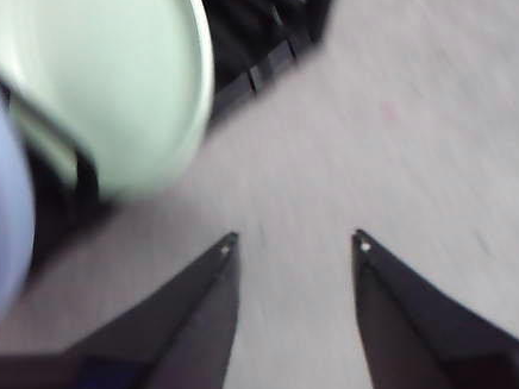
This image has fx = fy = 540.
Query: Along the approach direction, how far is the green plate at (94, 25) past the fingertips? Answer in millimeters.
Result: 235
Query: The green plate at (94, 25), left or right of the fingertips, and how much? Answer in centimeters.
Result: 12.8 left
